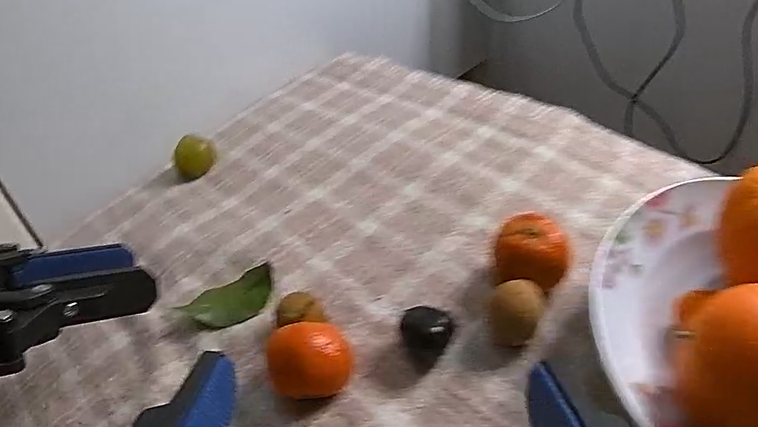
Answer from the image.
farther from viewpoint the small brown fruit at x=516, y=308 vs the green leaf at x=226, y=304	green leaf
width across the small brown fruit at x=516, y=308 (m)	0.024
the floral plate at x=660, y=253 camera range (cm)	21.5
